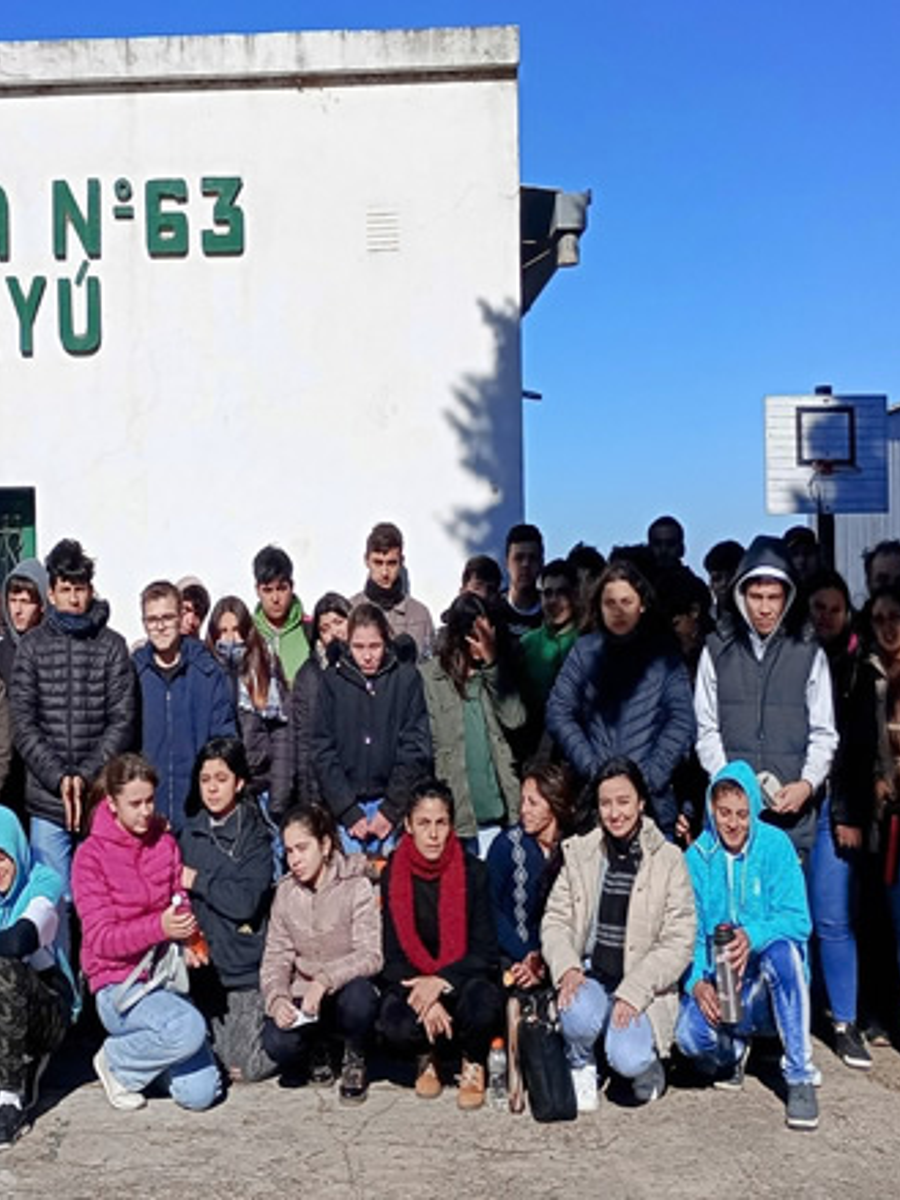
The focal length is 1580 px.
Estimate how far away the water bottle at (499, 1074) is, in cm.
585.5
